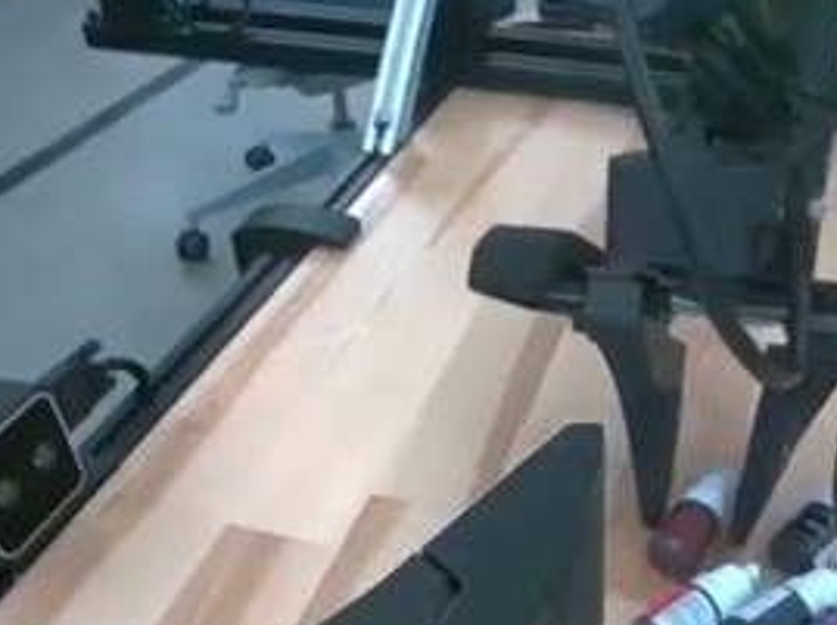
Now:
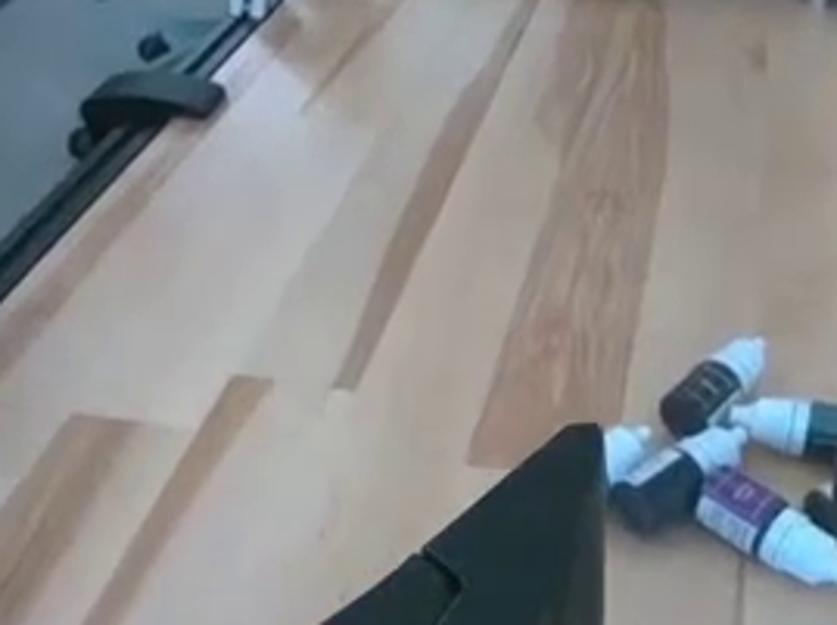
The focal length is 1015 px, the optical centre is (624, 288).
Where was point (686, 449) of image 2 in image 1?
[794, 587]
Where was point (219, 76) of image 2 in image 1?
[354, 209]
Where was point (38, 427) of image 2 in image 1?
[197, 537]
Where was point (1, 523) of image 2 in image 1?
out of view
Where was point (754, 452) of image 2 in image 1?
out of view
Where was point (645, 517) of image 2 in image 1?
out of view
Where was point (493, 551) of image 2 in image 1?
on the gripper
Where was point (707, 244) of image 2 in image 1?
hidden
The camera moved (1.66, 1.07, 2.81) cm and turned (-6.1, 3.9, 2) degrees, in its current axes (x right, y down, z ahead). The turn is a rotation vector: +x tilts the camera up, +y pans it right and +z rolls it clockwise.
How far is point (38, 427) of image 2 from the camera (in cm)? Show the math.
Match in image 1: (197, 537)
Lens distortion: small
With the camera's turn undone = (197, 537) rotated by (6.1, -3.9, -2) degrees = (131, 447)
Parallax in x = 131 - 38 = 93 px
Pixels from centre = 131 - 624 = -493 px
Depth = (focal length · move right - pixels from centre · move ahead) / parallax = (1015 · 1.66 - (-493) · 2.81) / 93 = (1684.9 - (-1385.33)) / 93 = 3070.23 / 93 = 33.0 cm
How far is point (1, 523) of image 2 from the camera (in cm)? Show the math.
Match in image 1: out of view, so can't triangulate
Estimated depth ≈ 29.3 cm
